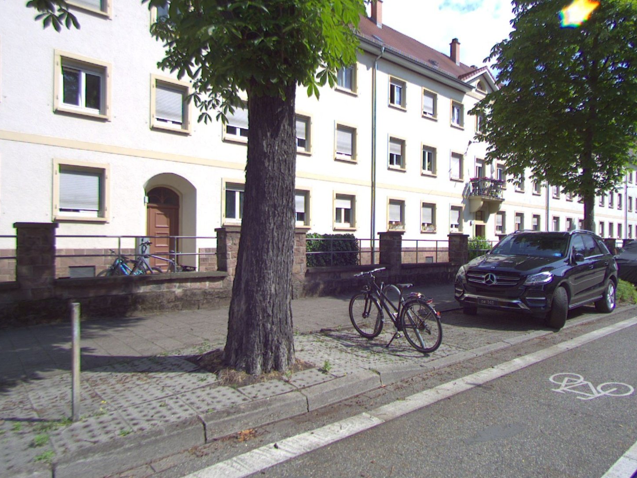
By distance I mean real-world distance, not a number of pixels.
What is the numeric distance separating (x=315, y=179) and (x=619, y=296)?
11667mm

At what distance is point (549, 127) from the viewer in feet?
41.7

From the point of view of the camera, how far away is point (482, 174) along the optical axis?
27.8m

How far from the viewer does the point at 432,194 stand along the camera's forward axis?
78.4ft

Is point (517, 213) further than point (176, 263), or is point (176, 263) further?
point (517, 213)

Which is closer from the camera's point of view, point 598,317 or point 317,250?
point 598,317

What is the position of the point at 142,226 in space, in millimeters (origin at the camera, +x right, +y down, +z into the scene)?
(-5666, -400, 14008)

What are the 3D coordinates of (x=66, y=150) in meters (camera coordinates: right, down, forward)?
(-7.25, -2.44, 12.48)

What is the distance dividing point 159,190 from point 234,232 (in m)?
2.93

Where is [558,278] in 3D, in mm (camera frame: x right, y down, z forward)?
(4517, 712, 8260)

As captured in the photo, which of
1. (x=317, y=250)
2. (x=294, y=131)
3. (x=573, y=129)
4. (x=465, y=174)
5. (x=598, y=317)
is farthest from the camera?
(x=465, y=174)

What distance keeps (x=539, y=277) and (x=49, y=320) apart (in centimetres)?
829

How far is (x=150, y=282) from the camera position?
810cm

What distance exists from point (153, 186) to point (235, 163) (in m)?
2.97

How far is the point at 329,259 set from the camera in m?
11.8

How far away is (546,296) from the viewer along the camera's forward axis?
753 cm

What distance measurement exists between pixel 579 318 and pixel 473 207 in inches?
729

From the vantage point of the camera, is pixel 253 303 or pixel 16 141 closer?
pixel 253 303

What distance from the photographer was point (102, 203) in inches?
519

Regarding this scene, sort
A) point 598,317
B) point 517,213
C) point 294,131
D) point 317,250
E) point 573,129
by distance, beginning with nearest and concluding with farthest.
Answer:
point 294,131
point 598,317
point 317,250
point 573,129
point 517,213

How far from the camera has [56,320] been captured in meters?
7.05

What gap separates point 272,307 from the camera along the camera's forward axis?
8777 millimetres

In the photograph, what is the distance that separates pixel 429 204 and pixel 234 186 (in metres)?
12.1
